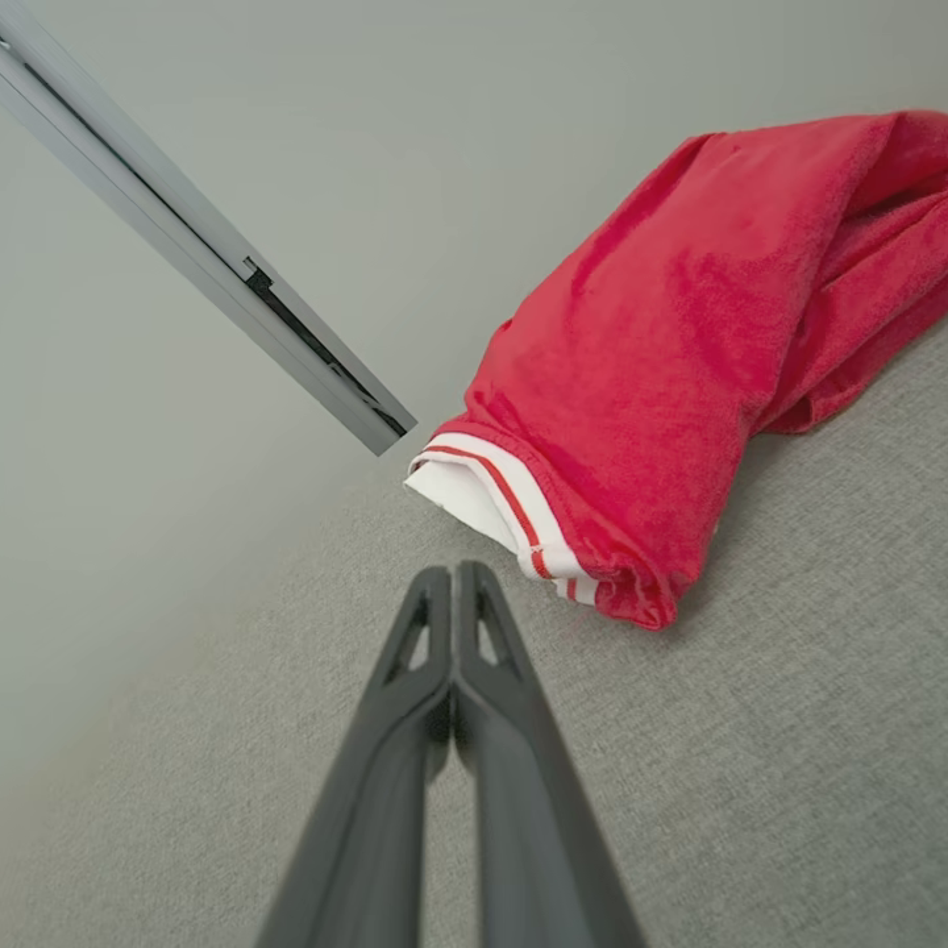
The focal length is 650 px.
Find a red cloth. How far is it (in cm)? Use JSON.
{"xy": [799, 241], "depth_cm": 19.3}
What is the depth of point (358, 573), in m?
0.327
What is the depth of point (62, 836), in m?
0.352
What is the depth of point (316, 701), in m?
0.282
